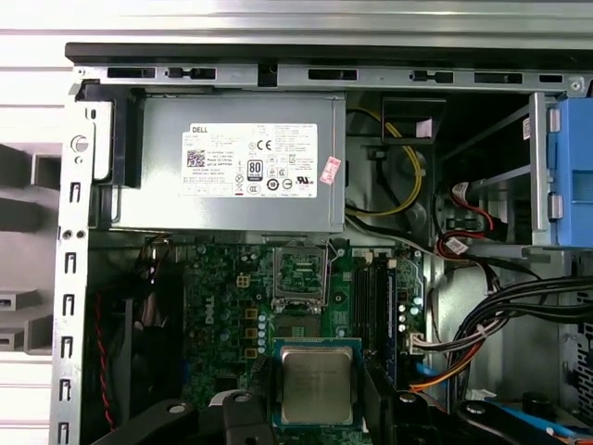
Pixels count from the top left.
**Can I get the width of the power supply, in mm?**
79 millimetres

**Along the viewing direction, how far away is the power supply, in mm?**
209 millimetres

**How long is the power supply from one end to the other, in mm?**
112 millimetres

